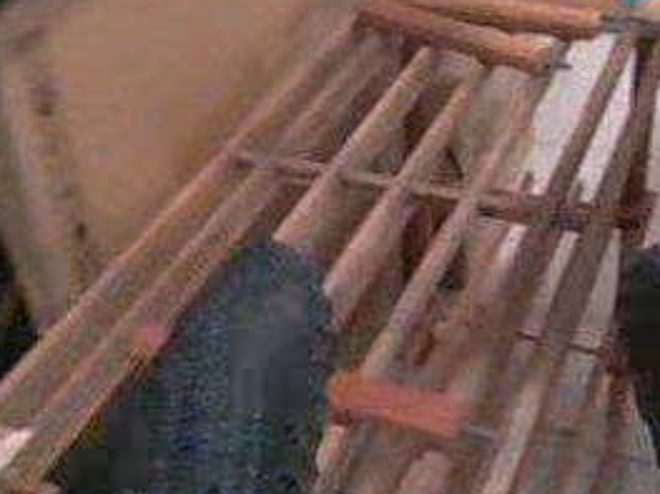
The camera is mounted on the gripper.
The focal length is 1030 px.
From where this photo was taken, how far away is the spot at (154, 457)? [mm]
It's roughly 69 millimeters from the lens.
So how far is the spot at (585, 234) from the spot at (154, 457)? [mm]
Estimated: 477 millimeters.
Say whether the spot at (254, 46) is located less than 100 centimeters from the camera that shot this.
Yes
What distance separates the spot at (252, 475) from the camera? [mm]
69 millimeters.
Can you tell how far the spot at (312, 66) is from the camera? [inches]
Maybe 26.3 inches.
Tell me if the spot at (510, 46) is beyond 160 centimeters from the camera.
No
